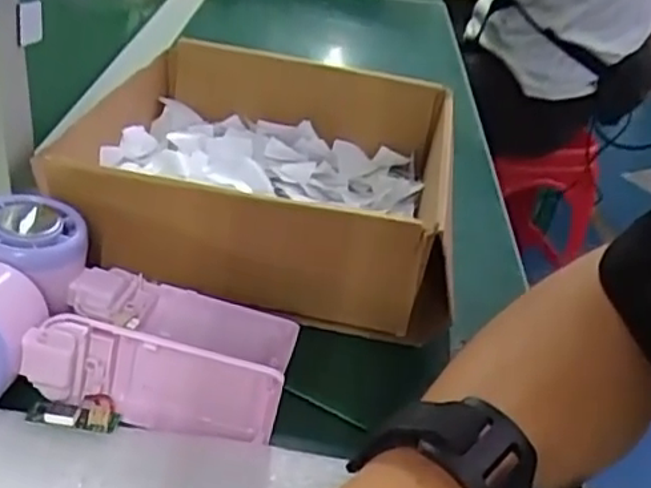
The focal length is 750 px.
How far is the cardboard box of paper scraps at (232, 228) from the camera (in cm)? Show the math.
Edge pixels: (31, 159), (449, 238)
Physical size: about 27.3 cm
Size in the image = sqrt((449 - 31)^2 + (238 - 159)^2) = 425 px
Depth = focal length * physical size / size in the image = 750 * 27.3 / 425 = 48.2 cm
